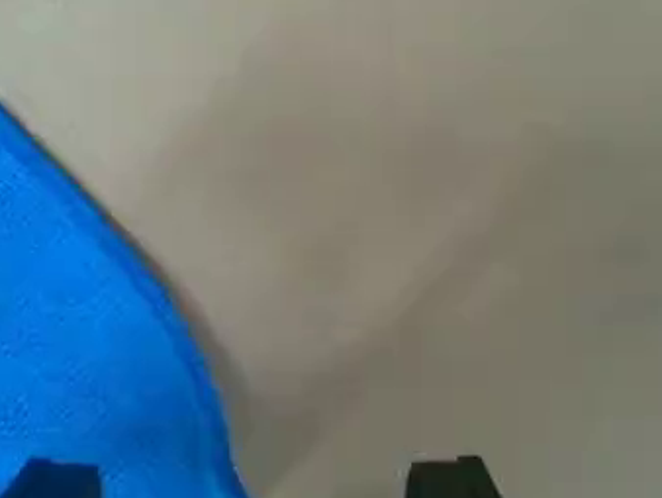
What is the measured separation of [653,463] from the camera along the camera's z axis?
0.654 feet

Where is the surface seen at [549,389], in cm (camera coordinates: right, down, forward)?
(5.5, 3.5, 19.2)

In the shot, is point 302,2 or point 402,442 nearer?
point 302,2

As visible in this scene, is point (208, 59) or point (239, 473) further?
point (239, 473)

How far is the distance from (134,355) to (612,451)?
4.87 inches

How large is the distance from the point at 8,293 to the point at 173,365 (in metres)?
0.042

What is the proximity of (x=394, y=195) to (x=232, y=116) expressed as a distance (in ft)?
0.137

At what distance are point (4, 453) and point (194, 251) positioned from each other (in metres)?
0.069

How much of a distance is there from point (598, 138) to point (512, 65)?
0.089ft

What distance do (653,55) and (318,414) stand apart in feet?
0.380

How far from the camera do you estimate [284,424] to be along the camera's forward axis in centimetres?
18.8

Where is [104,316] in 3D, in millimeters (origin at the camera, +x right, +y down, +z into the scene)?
(-54, 16, 178)

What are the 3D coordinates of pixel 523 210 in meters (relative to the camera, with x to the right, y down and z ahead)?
(0.046, -0.009, 0.181)

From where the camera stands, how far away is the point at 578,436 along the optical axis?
0.196 m

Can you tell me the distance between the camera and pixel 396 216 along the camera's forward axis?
179 mm

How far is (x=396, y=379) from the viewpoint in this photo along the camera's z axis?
0.188 metres

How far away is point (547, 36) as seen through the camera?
17.2cm

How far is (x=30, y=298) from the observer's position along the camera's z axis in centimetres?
17.5

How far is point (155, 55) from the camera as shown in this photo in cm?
16.7

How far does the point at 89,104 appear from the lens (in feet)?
0.550

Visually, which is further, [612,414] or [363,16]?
[612,414]
